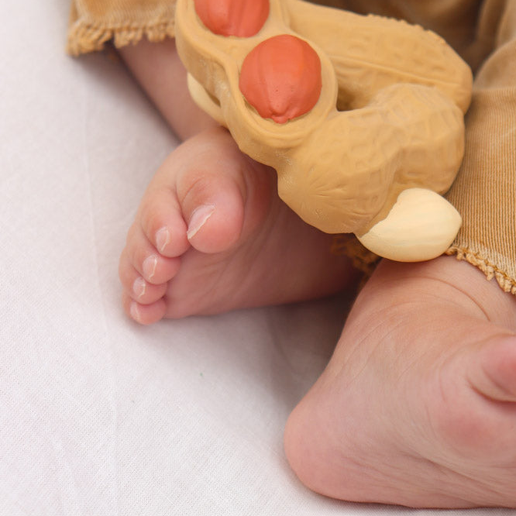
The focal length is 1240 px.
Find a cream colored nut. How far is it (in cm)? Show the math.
Position in the image: (414, 227)
Opposite edges: (366, 247), (457, 210)
Size in pixels = √((457 - 366)² + (247 - 210)²) = 98 px
Actual size ≈ 2.7 cm
Depth = focal length · actual size / size in pixels = 1240 · 2.7 / 98 = 34.2 cm
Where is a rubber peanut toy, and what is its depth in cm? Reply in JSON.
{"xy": [331, 105], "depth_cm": 33.3}
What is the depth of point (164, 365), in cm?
36.3
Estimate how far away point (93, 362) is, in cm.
35.3
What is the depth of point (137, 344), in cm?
36.3
